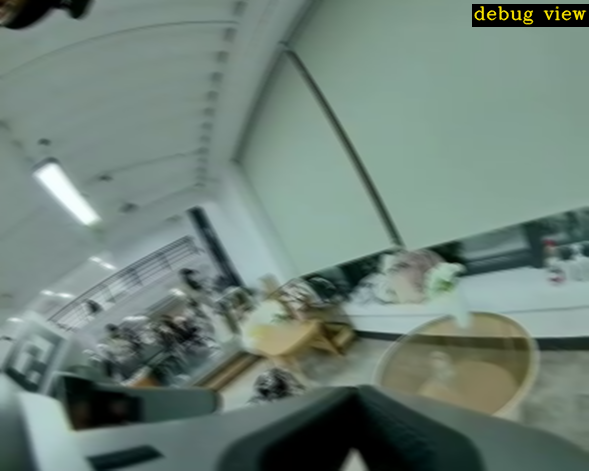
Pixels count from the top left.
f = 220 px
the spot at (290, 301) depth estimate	2.08 m
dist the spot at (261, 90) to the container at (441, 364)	2.54 m
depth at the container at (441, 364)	0.50 m
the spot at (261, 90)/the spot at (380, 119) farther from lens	the spot at (261, 90)
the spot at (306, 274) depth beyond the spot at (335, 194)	1.00 m
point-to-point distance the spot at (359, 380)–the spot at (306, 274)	1.60 m
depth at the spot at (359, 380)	1.36 m
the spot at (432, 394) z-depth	0.66 m
